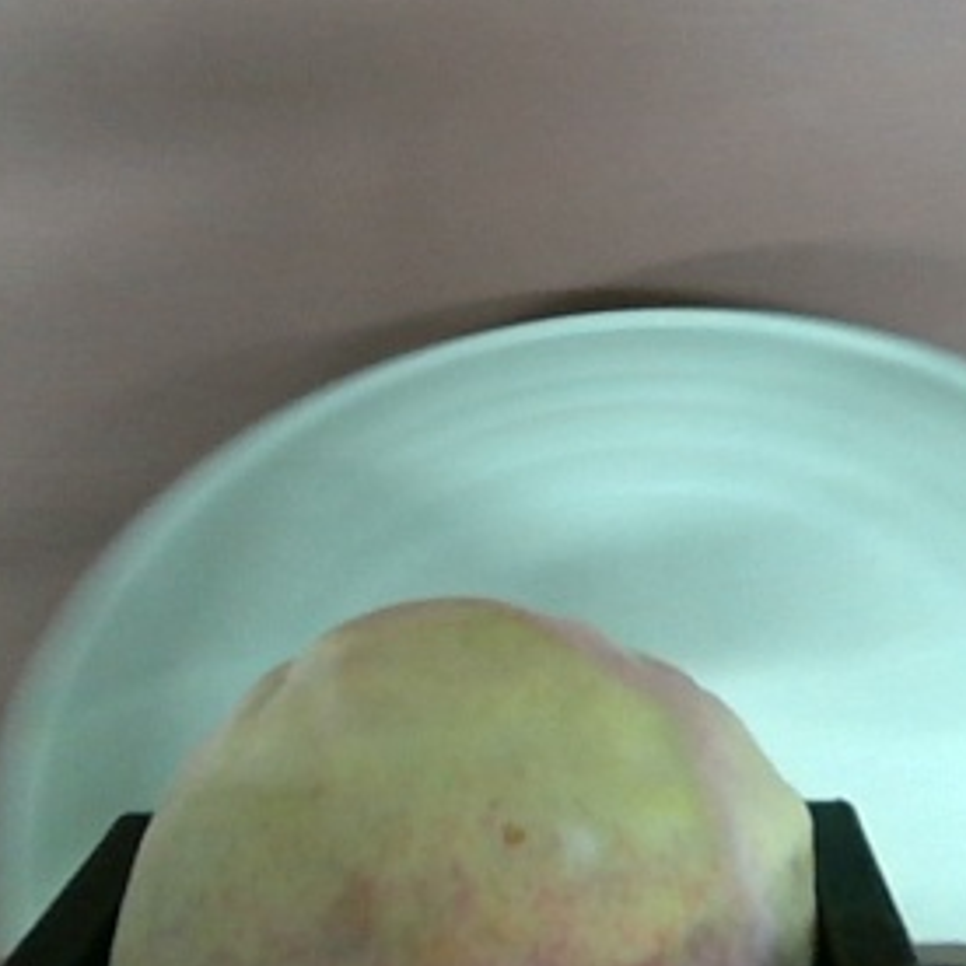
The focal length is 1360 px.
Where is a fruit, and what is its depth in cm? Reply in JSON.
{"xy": [470, 929], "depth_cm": 10.6}
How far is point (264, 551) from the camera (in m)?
0.230
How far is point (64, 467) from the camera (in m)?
0.234
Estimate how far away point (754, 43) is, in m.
0.214
